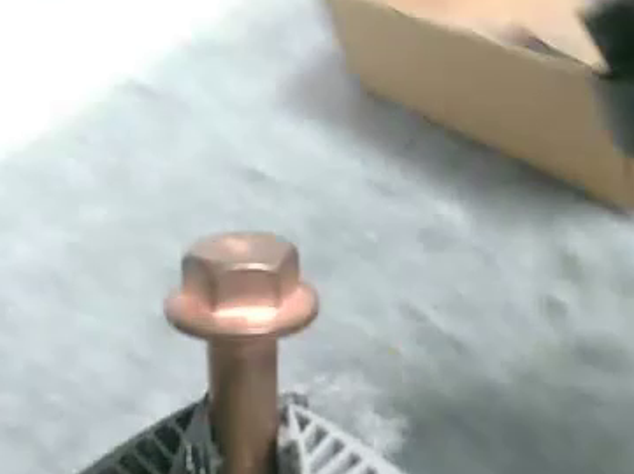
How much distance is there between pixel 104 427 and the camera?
0.266m

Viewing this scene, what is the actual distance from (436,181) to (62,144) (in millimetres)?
212

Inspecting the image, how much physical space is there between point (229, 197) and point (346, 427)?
0.432ft

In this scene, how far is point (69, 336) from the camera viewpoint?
30.5 cm

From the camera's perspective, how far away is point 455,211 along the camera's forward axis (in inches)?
11.31

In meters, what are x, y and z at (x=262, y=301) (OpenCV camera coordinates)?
(-0.007, 0.009, 0.107)

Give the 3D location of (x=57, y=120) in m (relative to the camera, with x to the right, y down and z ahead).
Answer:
(-0.143, -0.065, 0.433)

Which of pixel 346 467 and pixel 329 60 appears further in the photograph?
pixel 329 60

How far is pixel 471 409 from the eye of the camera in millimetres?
229

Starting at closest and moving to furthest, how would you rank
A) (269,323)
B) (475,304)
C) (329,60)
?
(269,323), (475,304), (329,60)

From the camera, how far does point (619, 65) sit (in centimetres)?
14.7

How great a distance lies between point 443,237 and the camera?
28.0 cm

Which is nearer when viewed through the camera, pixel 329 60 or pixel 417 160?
pixel 417 160

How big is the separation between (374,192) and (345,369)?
3.23 inches

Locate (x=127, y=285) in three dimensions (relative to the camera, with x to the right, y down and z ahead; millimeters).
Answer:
(-77, 19, 316)

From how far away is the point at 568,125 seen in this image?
247 mm

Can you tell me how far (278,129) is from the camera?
0.359m

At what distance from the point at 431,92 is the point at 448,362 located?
105 millimetres

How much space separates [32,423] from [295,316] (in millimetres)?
204

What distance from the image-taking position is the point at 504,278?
0.259m

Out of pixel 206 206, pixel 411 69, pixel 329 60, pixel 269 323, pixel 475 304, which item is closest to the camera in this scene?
pixel 269 323

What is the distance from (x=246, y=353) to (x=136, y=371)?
0.596 feet
